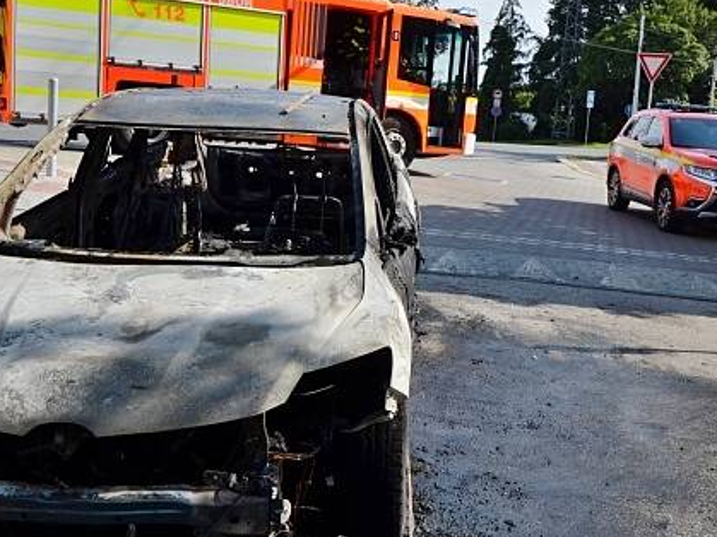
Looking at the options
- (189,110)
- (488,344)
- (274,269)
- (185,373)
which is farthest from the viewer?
(488,344)

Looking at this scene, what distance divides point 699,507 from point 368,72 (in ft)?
52.1

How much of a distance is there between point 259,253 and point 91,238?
1.01m

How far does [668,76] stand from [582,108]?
8.16 meters

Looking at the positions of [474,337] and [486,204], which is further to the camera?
[486,204]

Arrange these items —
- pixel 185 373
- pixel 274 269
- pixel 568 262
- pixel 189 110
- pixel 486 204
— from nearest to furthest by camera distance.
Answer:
pixel 185 373 < pixel 274 269 < pixel 189 110 < pixel 568 262 < pixel 486 204

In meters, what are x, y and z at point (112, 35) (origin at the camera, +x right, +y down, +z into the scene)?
(-4.27, -4.06, 17.65)

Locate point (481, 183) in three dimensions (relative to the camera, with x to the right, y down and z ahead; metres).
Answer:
(2.48, -1.70, 20.07)

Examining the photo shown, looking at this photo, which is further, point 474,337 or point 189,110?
point 474,337

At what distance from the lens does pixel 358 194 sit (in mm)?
4548

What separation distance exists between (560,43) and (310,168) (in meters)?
70.6

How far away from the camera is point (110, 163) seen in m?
5.51

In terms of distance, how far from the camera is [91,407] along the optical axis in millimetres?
3135

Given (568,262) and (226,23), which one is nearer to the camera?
(568,262)

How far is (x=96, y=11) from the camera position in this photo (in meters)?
17.4

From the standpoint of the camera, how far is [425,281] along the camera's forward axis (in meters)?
9.70

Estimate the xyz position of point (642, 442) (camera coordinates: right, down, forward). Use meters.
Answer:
(1.55, 0.95, 5.43)

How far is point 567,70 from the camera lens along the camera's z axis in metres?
68.2

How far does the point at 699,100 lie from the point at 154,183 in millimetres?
62392

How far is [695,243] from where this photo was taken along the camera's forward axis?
13.9 meters

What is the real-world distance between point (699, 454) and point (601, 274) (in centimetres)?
562

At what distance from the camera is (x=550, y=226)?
47.2ft

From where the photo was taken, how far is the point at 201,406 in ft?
10.3
